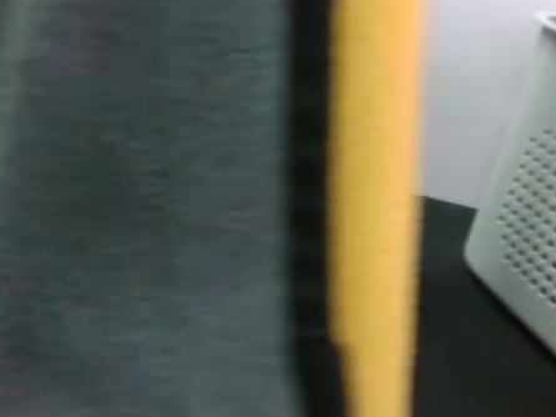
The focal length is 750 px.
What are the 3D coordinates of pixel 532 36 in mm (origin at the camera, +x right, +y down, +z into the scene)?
(199, -134, 611)

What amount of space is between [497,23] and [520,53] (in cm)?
3.1

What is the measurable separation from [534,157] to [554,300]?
92 mm

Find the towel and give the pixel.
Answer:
(116, 204)

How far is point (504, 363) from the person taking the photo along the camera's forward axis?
1.552ft

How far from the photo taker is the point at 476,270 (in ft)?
1.829

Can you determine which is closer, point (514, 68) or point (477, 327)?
point (477, 327)

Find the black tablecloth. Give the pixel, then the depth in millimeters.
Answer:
[480,416], 421 millimeters

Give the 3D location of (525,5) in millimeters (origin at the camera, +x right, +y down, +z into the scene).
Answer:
(190, -157, 602)

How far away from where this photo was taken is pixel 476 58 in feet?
2.035

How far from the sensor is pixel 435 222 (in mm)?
626

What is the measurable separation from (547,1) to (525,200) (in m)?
0.182

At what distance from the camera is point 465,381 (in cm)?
44.6

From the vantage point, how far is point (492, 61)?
621 mm

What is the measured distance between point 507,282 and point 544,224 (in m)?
0.052

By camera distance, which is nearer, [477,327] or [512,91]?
[477,327]

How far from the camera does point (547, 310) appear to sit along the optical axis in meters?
0.491

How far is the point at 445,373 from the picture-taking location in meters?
0.447
